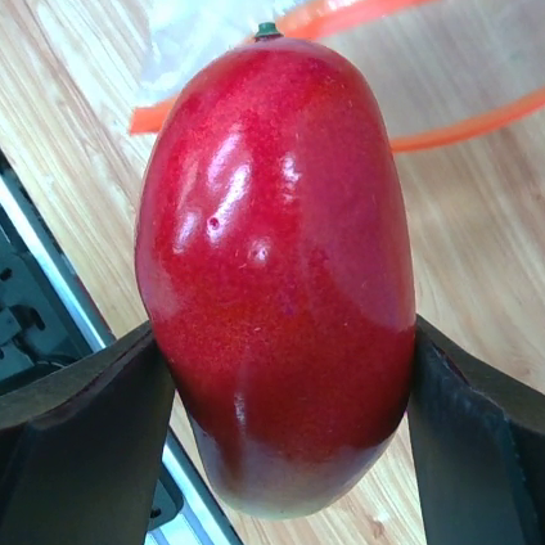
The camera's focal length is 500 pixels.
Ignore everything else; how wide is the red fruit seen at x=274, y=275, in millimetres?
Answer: 58 mm
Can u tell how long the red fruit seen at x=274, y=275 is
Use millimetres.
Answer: 108 mm
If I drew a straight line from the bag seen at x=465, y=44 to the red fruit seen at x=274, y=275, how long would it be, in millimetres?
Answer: 209 mm
